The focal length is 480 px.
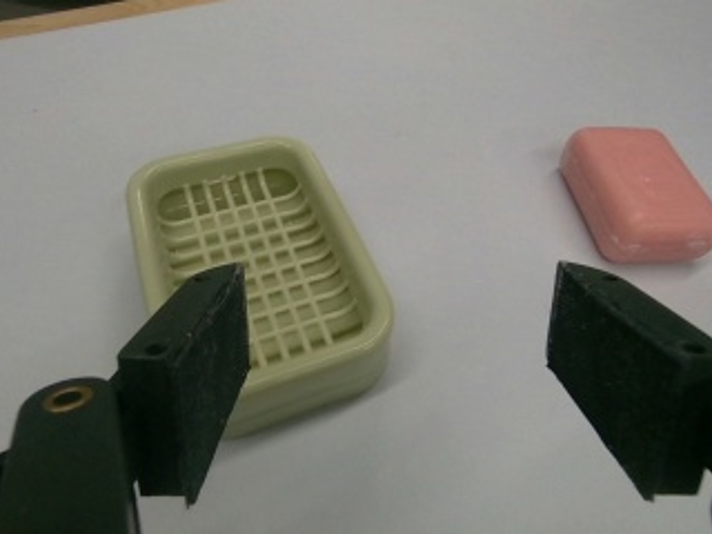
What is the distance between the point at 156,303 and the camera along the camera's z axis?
0.170 m

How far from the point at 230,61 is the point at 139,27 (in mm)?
79

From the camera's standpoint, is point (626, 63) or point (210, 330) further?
point (626, 63)

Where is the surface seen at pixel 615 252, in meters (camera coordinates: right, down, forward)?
(0.123, -0.007, 0.230)

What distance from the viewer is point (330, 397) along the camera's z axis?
18.0cm

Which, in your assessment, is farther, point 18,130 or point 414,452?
point 18,130

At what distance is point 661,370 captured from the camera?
0.071m

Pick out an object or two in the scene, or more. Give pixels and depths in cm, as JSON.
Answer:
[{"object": "soap dish", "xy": [261, 268], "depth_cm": 20.7}, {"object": "soap bar", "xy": [641, 192], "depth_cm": 23.2}]

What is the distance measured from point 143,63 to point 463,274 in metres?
0.250

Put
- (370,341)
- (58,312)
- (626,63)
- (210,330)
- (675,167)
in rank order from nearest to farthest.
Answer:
(210,330), (370,341), (58,312), (675,167), (626,63)

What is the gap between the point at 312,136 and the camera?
0.925 feet

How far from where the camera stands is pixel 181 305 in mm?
83

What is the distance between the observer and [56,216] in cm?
23.2

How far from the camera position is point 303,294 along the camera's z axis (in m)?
0.199

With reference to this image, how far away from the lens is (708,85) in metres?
0.349

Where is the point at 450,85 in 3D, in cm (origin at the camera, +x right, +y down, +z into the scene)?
(6.3, -12.2, 32.4)

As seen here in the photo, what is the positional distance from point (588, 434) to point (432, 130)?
188 millimetres

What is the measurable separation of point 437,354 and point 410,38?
0.845 ft
